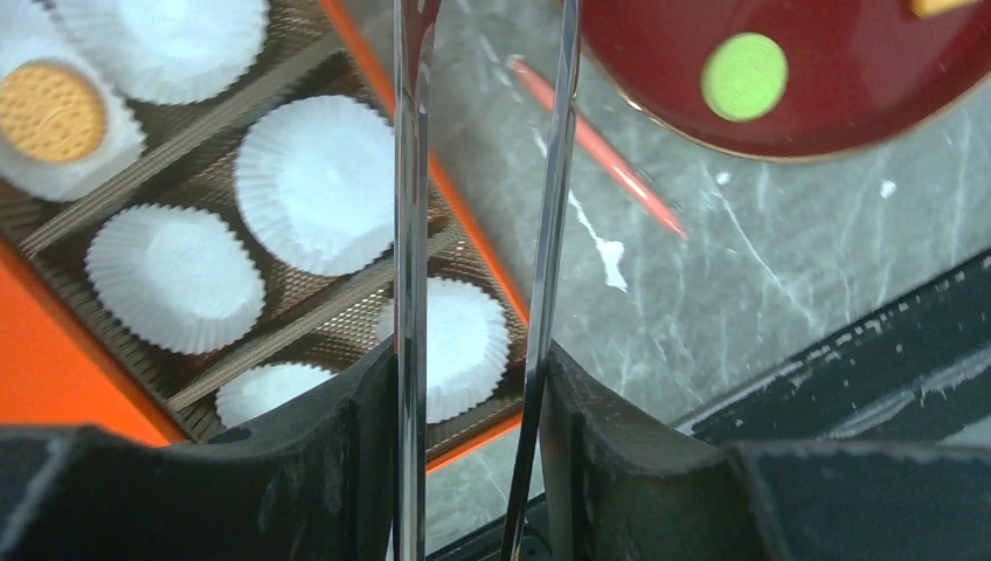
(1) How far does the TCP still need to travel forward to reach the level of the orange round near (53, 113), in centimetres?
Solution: 14.5cm
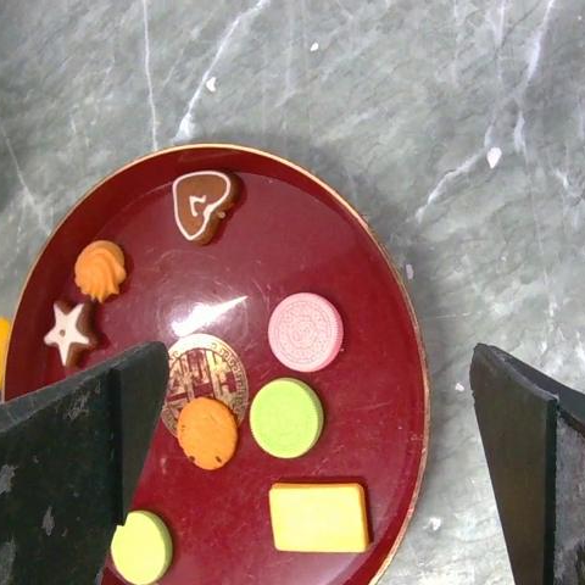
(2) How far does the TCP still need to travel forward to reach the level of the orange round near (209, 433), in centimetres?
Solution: 5.8cm
